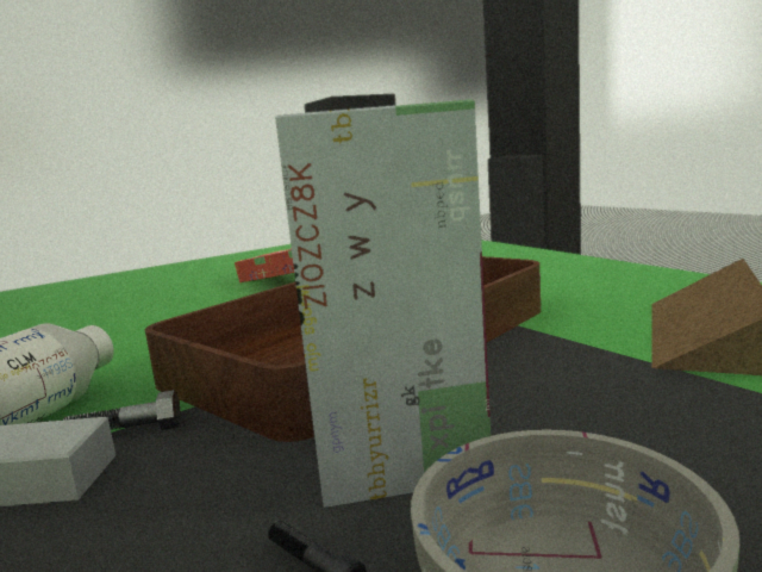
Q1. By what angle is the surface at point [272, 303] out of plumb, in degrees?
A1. 0°

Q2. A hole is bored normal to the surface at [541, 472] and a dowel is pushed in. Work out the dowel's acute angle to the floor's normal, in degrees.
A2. 79°

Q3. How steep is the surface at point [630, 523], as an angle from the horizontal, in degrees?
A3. 67°

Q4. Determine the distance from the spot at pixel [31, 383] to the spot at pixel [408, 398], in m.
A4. 0.23 meters

